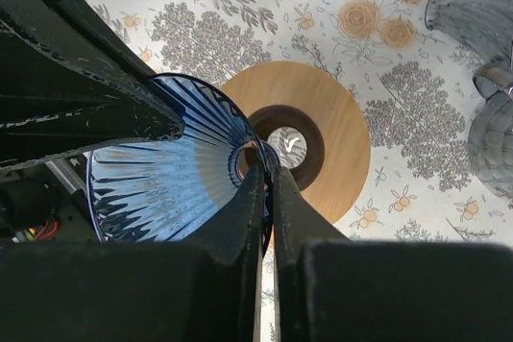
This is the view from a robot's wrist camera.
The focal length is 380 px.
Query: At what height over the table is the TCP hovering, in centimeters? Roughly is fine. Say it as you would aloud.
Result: Twenty-five centimetres
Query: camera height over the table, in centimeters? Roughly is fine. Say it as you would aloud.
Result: Thirty-nine centimetres
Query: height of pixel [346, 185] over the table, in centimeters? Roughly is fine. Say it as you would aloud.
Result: Fifteen centimetres
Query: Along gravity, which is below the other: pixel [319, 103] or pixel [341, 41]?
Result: Pixel [341, 41]
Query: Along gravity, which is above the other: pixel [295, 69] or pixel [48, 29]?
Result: Pixel [48, 29]
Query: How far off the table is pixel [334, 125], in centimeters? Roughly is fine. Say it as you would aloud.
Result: Fifteen centimetres
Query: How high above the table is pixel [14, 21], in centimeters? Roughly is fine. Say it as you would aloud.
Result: Thirty-one centimetres
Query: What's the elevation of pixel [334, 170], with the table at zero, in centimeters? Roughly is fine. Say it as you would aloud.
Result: Fifteen centimetres
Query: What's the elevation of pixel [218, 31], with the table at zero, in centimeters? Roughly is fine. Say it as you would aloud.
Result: Zero centimetres
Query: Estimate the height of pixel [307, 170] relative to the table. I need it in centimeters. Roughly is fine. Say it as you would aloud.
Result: Fourteen centimetres
